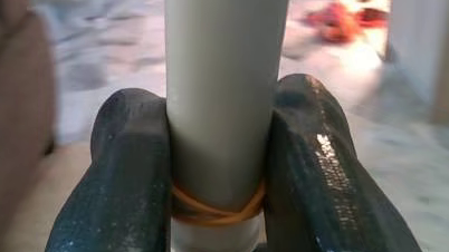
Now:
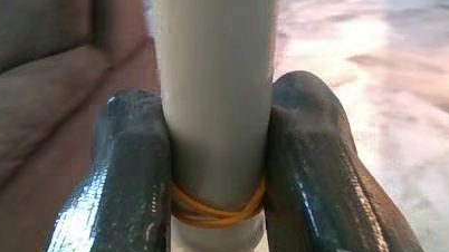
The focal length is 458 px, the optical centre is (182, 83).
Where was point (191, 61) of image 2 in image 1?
moved
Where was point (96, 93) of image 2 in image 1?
[0, 53]
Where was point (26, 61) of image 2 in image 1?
out of view
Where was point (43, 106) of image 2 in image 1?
out of view
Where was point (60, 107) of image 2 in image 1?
out of view
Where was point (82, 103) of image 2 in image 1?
out of view
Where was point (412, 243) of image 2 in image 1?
on the gripper
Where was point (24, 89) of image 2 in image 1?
out of view
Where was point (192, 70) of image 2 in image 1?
moved
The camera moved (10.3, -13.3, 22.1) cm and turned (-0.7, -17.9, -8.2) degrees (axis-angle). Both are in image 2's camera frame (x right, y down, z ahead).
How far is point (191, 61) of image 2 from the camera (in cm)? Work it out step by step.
Match in image 1: it moved, so can't triangulate
Estimated depth ≈ 7.2 cm
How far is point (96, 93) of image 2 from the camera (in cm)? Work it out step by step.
Match in image 1: (0, 53)
Lens distortion: small
Without the rotation = (0, 53) rotated by (0.7, 17.9, 8.2) degrees = (157, 35)
Disparity in x = 157 − 96 = 61 px
Pixels from centre = 157 − 182 = -25 px
Depth = (focal length × move right − pixels from centre × move ahead) ÷ disparity = (458 × 10.3 − (-25) × 22.1) ÷ 61 = (4717.4 − (-552.5)) ÷ 61 = 5269.9 ÷ 61 = 86.4 cm
